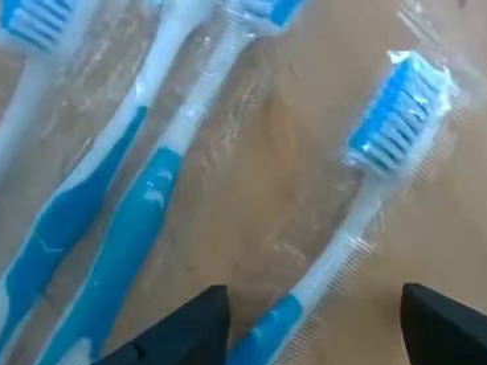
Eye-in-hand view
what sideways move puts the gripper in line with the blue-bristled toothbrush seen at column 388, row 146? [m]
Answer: I'd say 0.014m to the right.
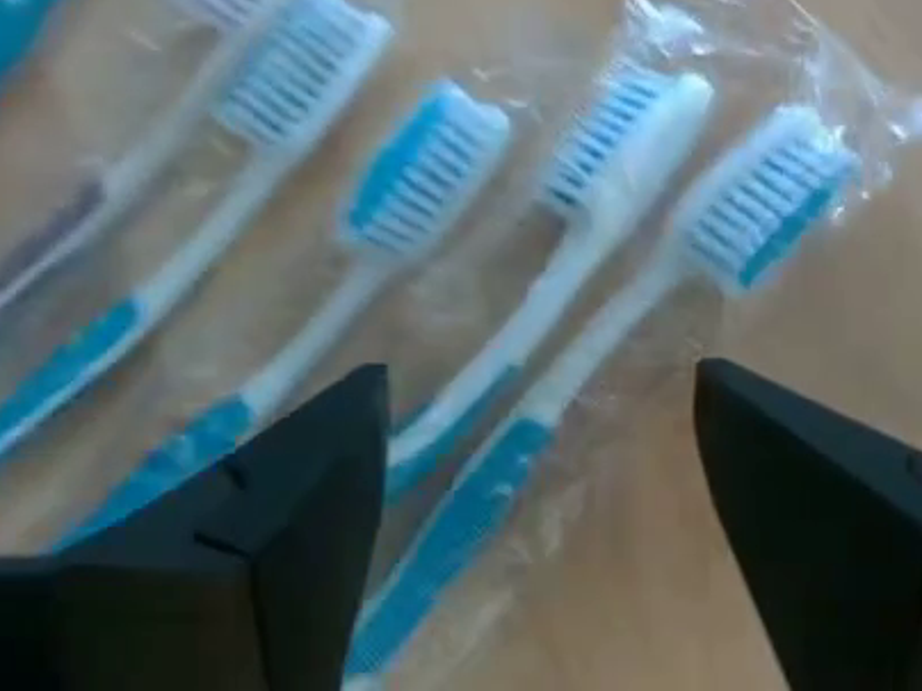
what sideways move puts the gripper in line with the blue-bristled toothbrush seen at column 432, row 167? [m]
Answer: I'd say 0.020m to the left.
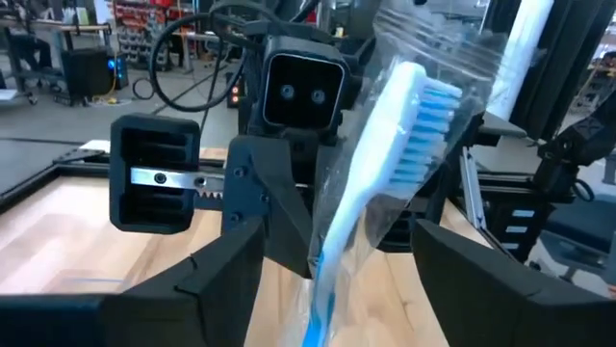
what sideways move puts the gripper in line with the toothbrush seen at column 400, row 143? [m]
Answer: I'd say 0.014m to the right.
